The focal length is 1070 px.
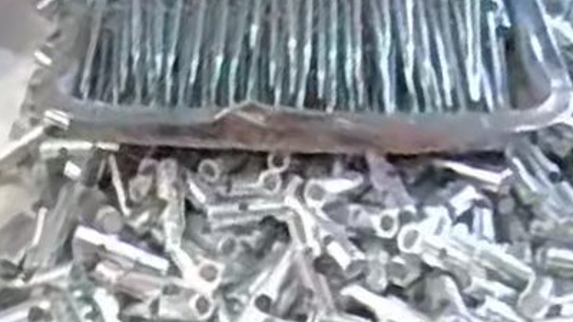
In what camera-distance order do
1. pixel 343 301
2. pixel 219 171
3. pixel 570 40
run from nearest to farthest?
pixel 343 301 < pixel 219 171 < pixel 570 40

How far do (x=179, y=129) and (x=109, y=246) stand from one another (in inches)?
2.51

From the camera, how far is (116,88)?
548 mm

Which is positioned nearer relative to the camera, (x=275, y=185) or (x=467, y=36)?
(x=275, y=185)

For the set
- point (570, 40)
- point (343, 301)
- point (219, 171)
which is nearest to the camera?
point (343, 301)

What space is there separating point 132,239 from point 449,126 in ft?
0.521

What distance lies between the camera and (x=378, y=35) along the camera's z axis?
0.561 m

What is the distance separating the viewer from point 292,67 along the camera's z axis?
0.554 meters

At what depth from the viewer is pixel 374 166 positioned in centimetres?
50.1

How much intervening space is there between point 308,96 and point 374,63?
3.9 centimetres

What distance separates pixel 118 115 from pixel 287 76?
93 mm

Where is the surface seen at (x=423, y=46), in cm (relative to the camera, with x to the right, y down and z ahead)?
(6.9, -5.8, 55.8)

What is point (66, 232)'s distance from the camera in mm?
513

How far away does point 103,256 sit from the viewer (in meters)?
0.493

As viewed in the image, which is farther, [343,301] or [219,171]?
[219,171]

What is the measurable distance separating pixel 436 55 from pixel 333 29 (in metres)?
0.054

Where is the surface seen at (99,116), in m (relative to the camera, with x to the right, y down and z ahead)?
(-0.090, -0.021, 0.509)

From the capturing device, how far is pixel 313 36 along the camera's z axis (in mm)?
563

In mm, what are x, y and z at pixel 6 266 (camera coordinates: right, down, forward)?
(-139, 52, 521)

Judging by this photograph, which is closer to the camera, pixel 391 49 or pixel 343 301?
pixel 343 301

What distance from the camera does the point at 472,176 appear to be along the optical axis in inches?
20.19

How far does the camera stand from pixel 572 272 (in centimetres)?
49.5

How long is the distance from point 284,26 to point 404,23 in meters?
0.062
